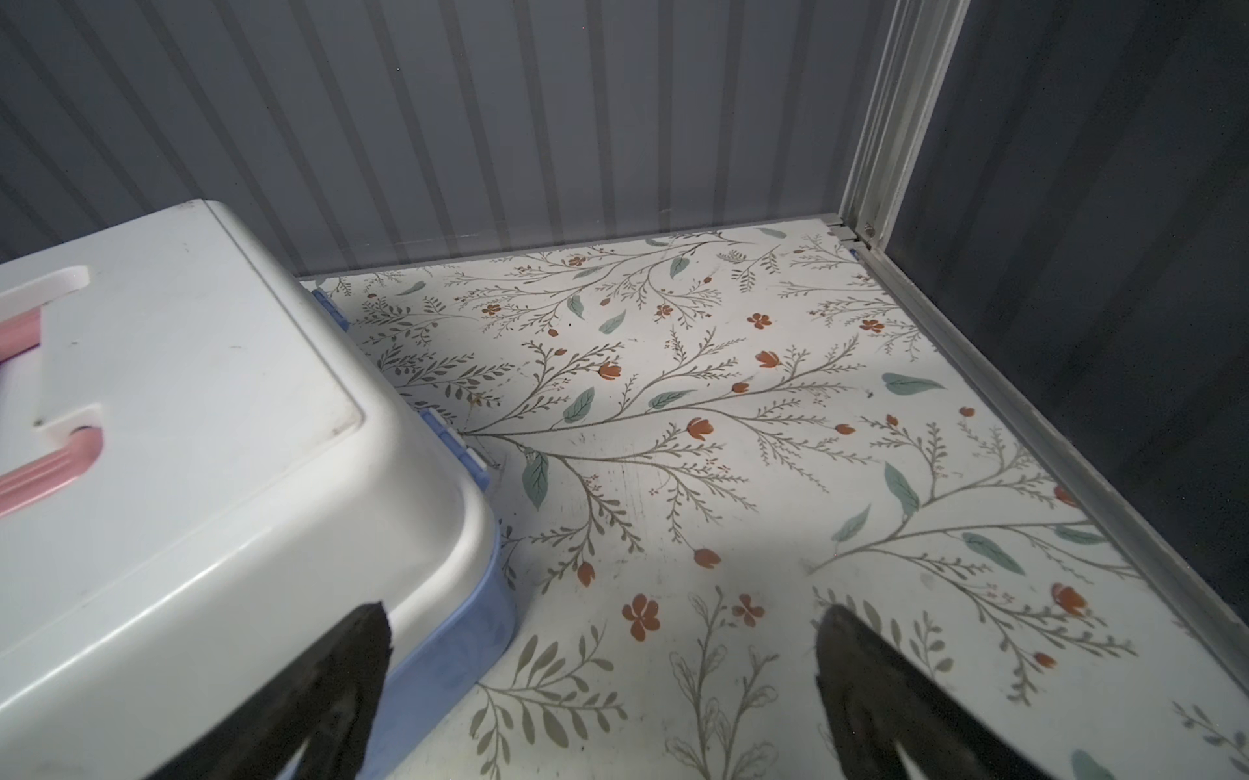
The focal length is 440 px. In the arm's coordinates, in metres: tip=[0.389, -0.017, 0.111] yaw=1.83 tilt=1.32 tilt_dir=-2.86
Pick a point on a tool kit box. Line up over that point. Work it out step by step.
Tool kit box: at (202, 439)
Where the gripper would land: (619, 746)
Offset right in the picture ≈ -0.107 m
Offset up in the picture ≈ 0.044 m
Picture right, in the arm's axes = (cos(yaw), sin(yaw)) = (cos(1.83), sin(1.83)) = (-0.256, 0.967)
Picture up, in the arm's axes = (-sin(yaw), cos(yaw)) = (-0.967, -0.256)
Move = offset right × picture right + offset up × picture up = -0.107 × (-0.256, 0.967) + 0.044 × (-0.967, -0.256) = (-0.015, -0.115) m
Target = tip + move = (0.389, -0.017) + (-0.015, -0.115) = (0.374, -0.132) m
Length of the move = √((-0.015)² + (-0.115)²) = 0.116 m
Lined up already (within 0.02 m)? 0.116 ≥ 0.02, so no
